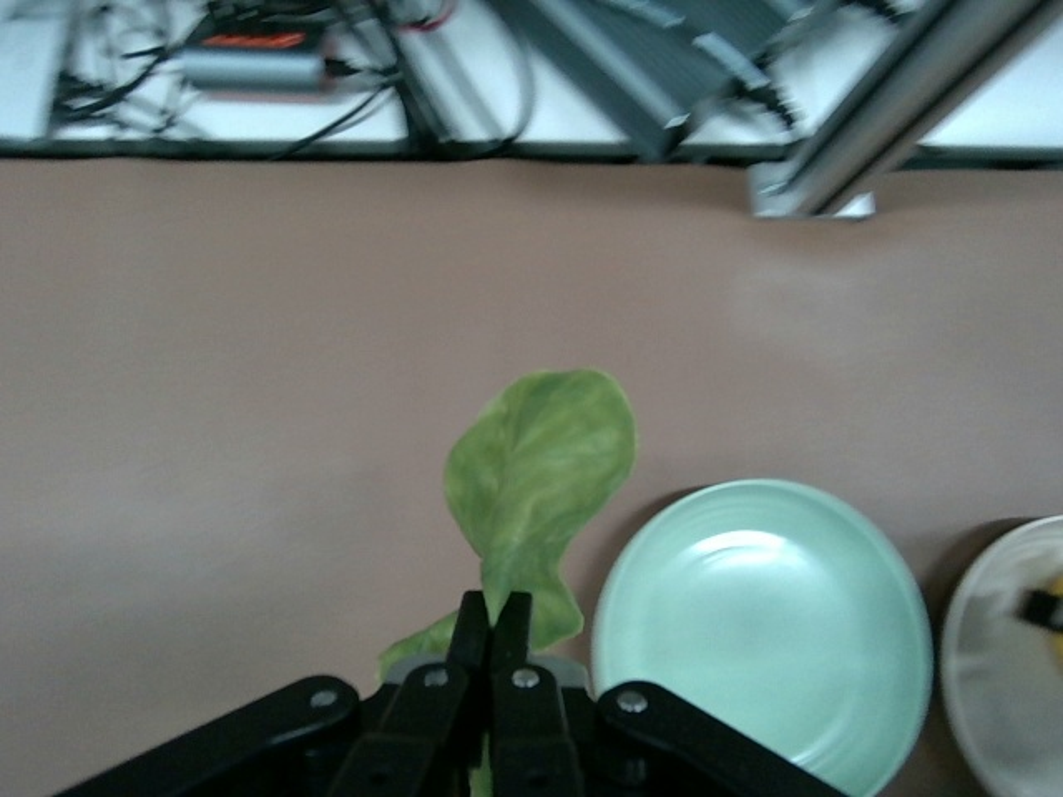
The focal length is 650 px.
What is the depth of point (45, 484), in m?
0.38
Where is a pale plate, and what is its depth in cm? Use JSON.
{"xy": [758, 598], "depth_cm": 39.4}
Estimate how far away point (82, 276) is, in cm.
40.9
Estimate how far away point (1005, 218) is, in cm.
46.6
